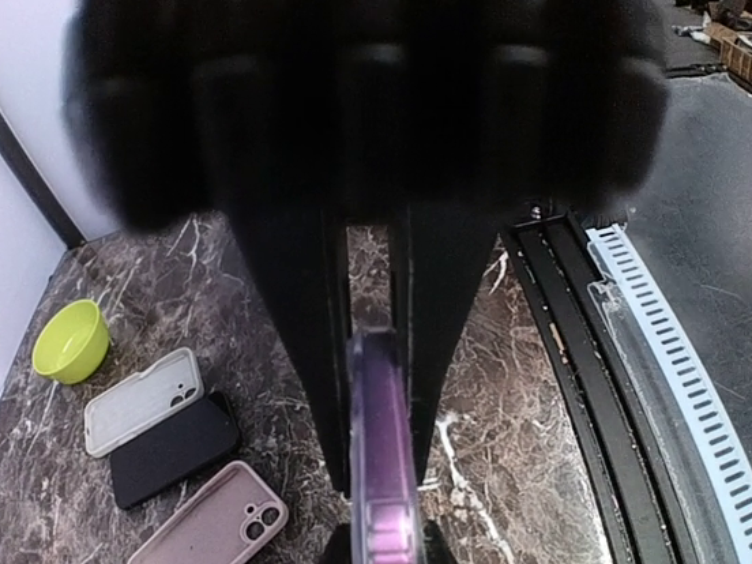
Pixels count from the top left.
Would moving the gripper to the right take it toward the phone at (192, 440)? no
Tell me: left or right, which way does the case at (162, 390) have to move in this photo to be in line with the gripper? right
